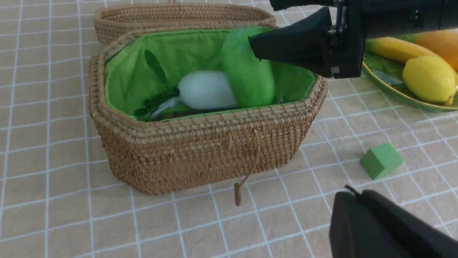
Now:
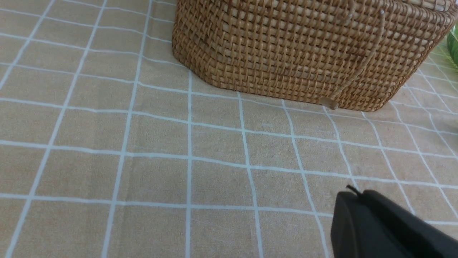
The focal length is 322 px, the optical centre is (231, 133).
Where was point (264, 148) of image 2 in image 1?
[198, 242]
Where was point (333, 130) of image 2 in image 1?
[251, 202]
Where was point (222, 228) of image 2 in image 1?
out of view
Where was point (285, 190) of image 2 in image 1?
out of view
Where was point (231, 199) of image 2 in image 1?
out of view
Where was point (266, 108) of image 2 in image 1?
[196, 200]
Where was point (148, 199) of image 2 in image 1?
out of view
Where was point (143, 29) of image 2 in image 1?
[85, 157]
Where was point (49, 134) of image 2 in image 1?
out of view
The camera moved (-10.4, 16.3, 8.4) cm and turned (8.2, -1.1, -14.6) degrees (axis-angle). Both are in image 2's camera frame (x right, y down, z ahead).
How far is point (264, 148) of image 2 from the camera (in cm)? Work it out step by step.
In image 1: (198, 242)
Lens distortion: small
Without the rotation = (198, 242) rotated by (-8.2, 1.1, 14.6) degrees = (168, 283)
Parallax in y = 283 - 148 = 135 px
Pixels from centre = 283 - 133 = 150 px
Depth = (focal length × move down - pixels from centre × move ahead) / parallax = (322 × 16.3 - 150 × 8.4) / 135 = (5248.6 - 1260) / 135 = 3988.6 / 135 = 29.5 cm
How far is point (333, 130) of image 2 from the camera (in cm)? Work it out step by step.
In image 1: (251, 202)
Lens distortion: small
Without the rotation = (251, 202) rotated by (-8.2, 1.1, 14.6) degrees = (233, 255)
Parallax in y = 255 - 130 = 125 px
Pixels from centre = 255 - 133 = 122 px
Depth = (focal length × move down - pixels from centre × move ahead) / parallax = (322 × 16.3 - 122 × 8.4) / 125 = (5248.6 - 1024.8) / 125 = 4223.8 / 125 = 33.8 cm
